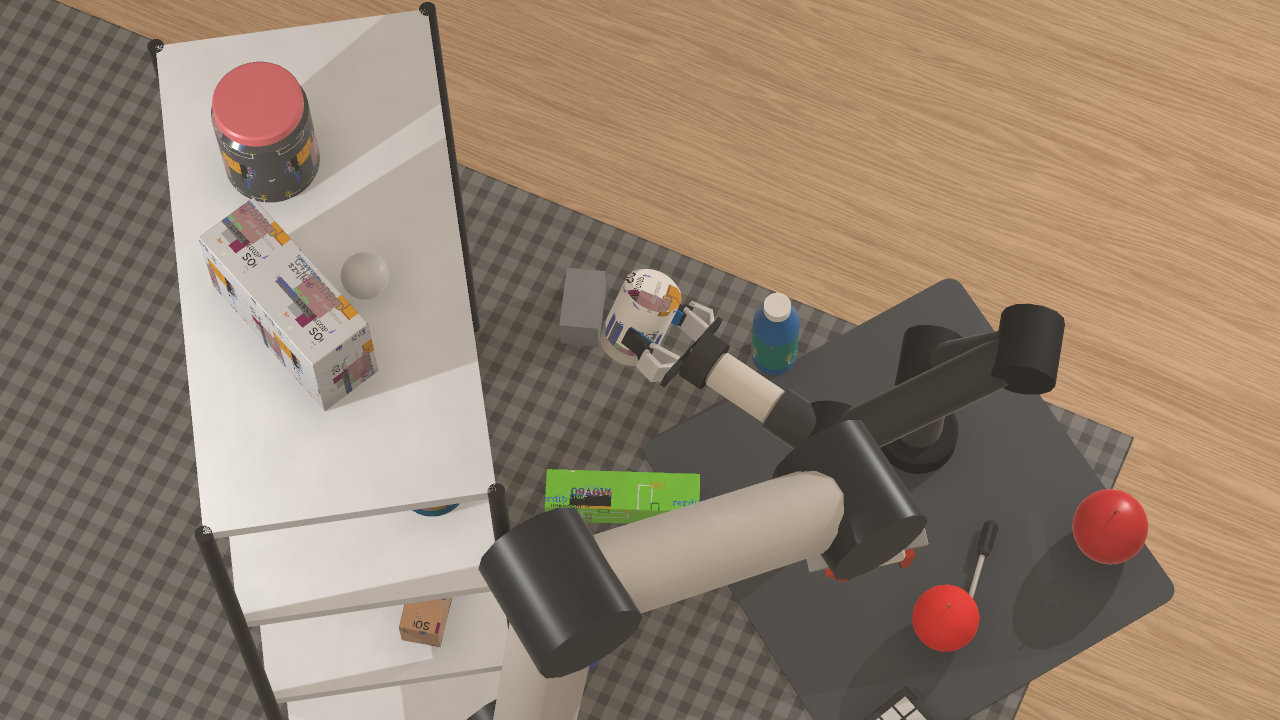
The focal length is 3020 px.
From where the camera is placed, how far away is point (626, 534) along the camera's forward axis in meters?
2.71

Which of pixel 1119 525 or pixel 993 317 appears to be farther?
pixel 993 317

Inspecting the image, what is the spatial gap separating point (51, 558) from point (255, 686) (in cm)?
48.4

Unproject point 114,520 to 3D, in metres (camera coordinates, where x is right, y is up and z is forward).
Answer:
(-0.588, -0.179, 3.375)

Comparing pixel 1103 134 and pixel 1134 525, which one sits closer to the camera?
pixel 1134 525

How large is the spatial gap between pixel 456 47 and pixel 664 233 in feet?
1.44

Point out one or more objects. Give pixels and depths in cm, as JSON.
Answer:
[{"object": "jar", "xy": [640, 312], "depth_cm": 321.3}, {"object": "bottle", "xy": [775, 335], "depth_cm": 335.0}]

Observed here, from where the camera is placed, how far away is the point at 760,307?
3.36 metres

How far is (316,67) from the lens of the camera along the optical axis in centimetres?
281.6

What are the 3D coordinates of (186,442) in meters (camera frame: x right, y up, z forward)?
(-0.513, -0.093, 3.414)

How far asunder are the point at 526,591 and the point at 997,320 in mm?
1766

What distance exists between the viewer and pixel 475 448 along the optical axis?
265.1 centimetres

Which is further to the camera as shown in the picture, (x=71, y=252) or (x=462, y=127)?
(x=462, y=127)

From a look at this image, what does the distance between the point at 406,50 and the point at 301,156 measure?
0.591ft

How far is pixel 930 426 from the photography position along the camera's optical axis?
3.31 m

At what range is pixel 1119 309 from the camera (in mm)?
4287

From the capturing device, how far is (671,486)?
3.33 m

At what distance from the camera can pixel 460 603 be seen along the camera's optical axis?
3.07 meters
